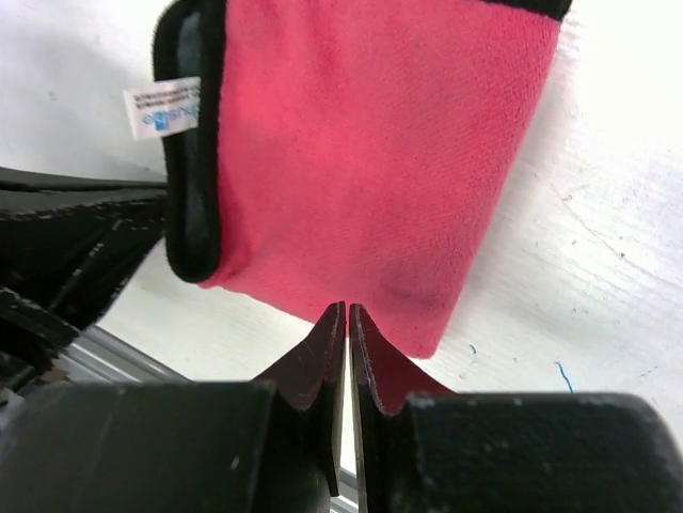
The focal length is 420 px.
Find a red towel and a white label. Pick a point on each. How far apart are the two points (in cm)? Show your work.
Red towel: at (376, 117), depth: about 15.8 cm
White label: at (162, 109), depth: about 16.9 cm
Difference in the image plane: about 8.6 cm
Depth difference = 16.9 - 15.8 = 1.1 cm
Total distance = sqrt(difference in the image plane^2 + depth difference^2) = sqrt(8.6^2 + 1.1^2) = 8.7 cm
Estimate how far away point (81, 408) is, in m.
0.033
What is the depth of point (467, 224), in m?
0.160
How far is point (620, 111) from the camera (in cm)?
14.6
